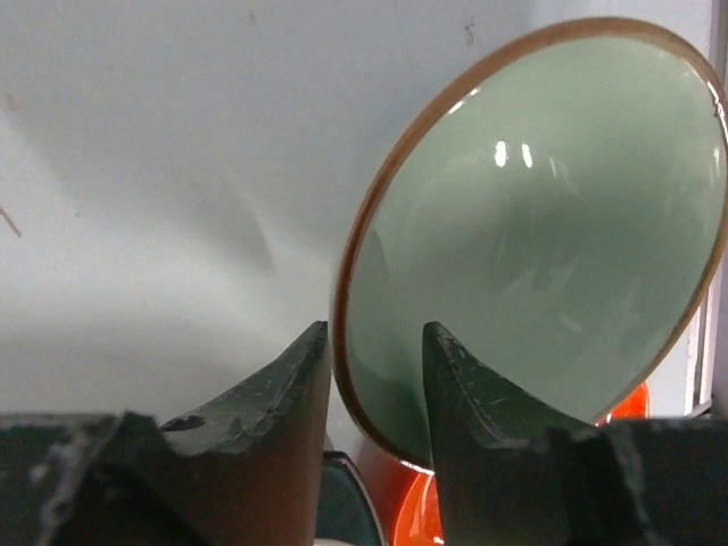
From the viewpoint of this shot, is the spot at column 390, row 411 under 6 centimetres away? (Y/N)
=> N.
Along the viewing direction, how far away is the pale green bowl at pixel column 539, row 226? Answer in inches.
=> Approximately 5.8 inches.
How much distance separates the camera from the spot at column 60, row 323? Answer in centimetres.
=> Approximately 14.0 centimetres.
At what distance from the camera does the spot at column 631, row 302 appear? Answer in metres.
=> Approximately 0.150 metres.
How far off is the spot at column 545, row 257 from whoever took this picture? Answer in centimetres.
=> Approximately 15.1 centimetres.
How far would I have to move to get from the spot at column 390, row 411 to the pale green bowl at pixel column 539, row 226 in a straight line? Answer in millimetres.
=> Approximately 72 millimetres.
